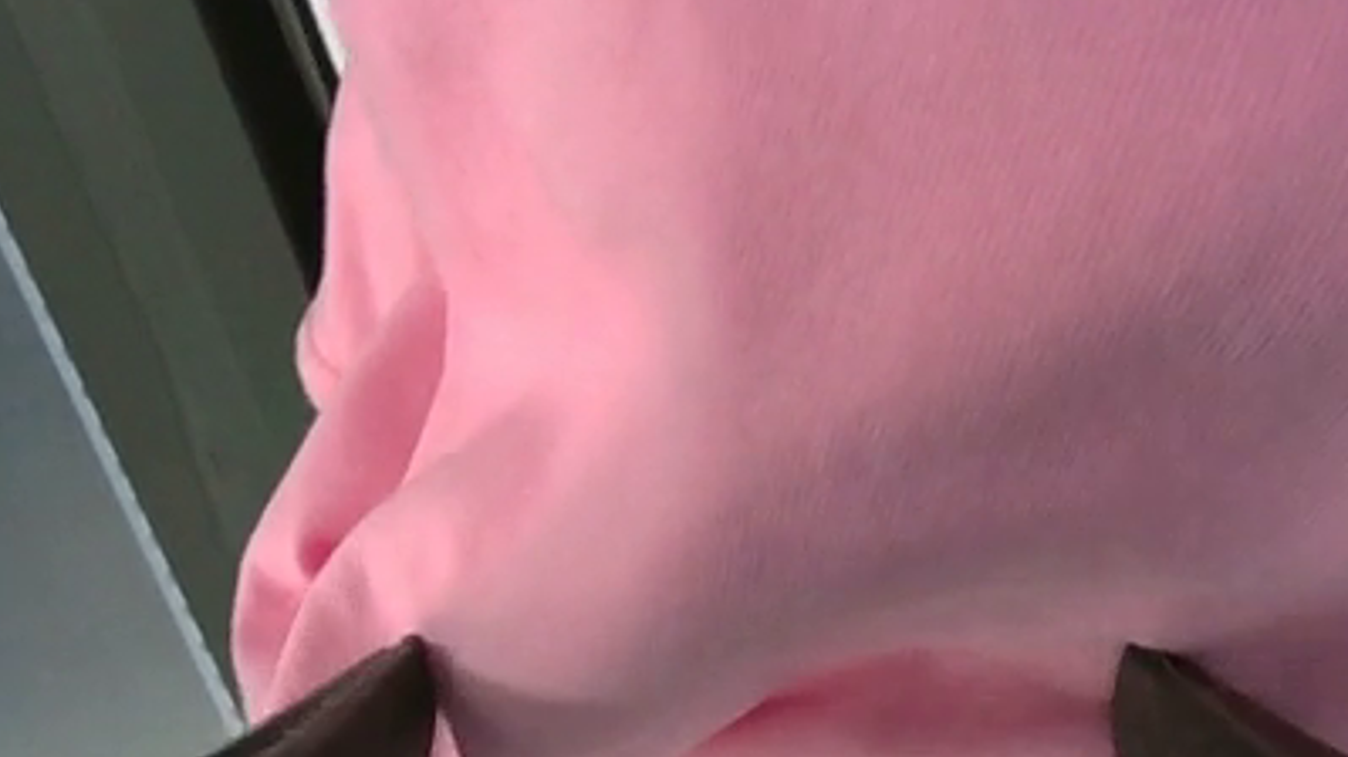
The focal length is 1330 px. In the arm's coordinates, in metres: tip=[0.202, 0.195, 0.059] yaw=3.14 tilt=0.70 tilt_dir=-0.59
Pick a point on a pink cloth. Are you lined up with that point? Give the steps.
Pink cloth: pixel (998, 187)
Where the gripper would land if lowered vertically: (768, 693)
Error right in the image ≈ 0.033 m
Error up in the image ≈ 0.067 m
Image right, in the arm's axes = (cos(yaw), sin(yaw)) = (cos(3.14), sin(3.14)) = (-1.000, 0.002)
Image up, in the arm's axes = (-sin(yaw), cos(yaw)) = (-0.002, -1.000)
Move = error right × image right + error up × image up = 0.033 × (-1.000, 0.002) + 0.067 × (-0.002, -1.000) = (-0.033, -0.067) m
Goal = tip + move = (0.202, 0.195) + (-0.033, -0.067) = (0.169, 0.128) m
Length of the move = √((-0.033)² + (-0.067)²) = 0.075 m
Lined up (within 0.02 m)? 0.075 ≥ 0.02, so no
